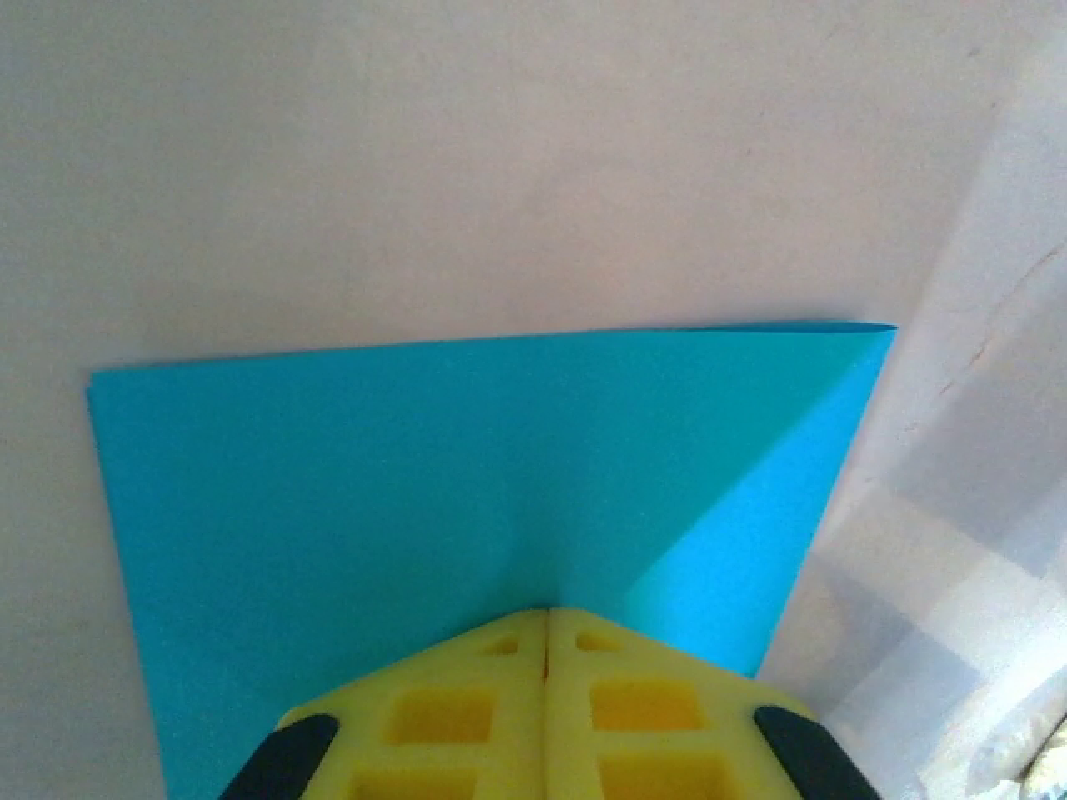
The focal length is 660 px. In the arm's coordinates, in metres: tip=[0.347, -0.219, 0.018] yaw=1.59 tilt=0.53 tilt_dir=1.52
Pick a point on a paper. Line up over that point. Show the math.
Paper: pixel (324, 512)
Spot straight below the gripper: (543, 640)
Error right in the picture: about -0.025 m
Error up in the picture: about 0.033 m
Picture right, in the arm's axes = (cos(yaw), sin(yaw)) = (cos(1.59), sin(1.59)) = (-0.019, 1.000)
Picture up, in the arm's axes = (-sin(yaw), cos(yaw)) = (-1.000, -0.019)
Move = error right * picture right + error up * picture up = -0.025 * (-0.019, 1.000) + 0.033 * (-1.000, -0.019) = (-0.033, -0.026) m
New position = tip + move = (0.347, -0.219) + (-0.033, -0.026) = (0.314, -0.245) m
Length of the move = sqrt((-0.033)^2 + (-0.026)^2) = 0.042 m
Lined up to begin with (within 0.02 m)? 0.042 >= 0.02, so no
